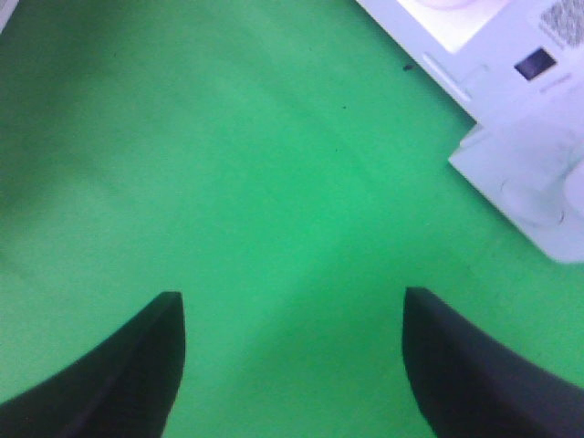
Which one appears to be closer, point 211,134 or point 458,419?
point 458,419

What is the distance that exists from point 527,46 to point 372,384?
195 millimetres

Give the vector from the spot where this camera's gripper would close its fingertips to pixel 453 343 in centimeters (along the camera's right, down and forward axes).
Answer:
(3.3, -0.2, -2.6)

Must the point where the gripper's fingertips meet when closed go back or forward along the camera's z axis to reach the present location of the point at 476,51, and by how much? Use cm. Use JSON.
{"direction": "forward", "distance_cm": 7.8}

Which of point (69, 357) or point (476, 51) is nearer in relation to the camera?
point (476, 51)

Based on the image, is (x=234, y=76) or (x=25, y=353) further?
(x=234, y=76)

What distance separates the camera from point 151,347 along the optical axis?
3.26 inches

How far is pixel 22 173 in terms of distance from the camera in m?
0.257

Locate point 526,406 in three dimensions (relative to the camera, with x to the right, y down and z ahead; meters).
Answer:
(0.037, 0.032, 0.073)

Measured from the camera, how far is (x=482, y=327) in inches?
11.36

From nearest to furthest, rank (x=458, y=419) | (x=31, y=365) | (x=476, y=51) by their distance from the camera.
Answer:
(x=458, y=419), (x=476, y=51), (x=31, y=365)

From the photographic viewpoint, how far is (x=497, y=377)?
82 millimetres

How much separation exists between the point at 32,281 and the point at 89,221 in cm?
4.2

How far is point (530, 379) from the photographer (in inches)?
3.28

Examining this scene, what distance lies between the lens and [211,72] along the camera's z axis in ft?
0.935

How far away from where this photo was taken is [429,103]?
30.7 cm

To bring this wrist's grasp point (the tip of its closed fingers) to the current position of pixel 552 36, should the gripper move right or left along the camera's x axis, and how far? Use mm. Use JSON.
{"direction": "right", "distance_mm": 94}

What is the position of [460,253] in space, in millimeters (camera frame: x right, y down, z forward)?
(108, 33, 294)

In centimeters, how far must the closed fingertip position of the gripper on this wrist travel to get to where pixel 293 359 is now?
15.4

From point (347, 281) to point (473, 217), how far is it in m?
0.096

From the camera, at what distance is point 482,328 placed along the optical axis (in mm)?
289

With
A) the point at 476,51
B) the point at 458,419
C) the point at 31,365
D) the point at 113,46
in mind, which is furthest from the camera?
the point at 113,46

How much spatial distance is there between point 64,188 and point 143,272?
65 mm

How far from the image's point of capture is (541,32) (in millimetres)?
169

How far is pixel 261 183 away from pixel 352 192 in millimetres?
58

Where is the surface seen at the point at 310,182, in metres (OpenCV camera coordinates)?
(0.011, -0.012, 0.283)

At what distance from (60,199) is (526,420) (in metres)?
0.253
